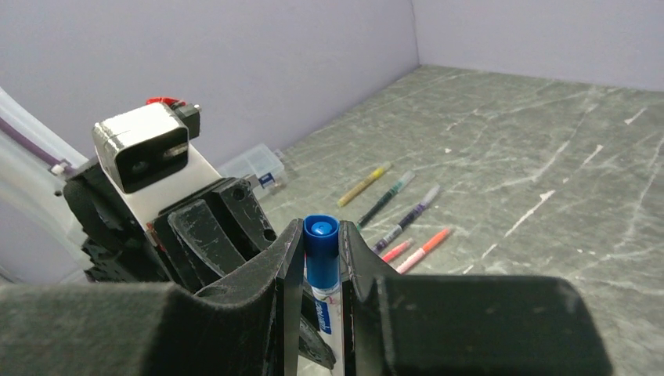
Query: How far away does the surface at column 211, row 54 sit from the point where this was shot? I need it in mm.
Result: about 642mm
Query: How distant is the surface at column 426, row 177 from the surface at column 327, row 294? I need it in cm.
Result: about 40.9cm
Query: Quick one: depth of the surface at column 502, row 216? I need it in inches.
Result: about 16.8in
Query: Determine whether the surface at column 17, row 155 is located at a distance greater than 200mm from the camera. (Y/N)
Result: Y
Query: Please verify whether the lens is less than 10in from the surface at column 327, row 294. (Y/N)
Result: Y
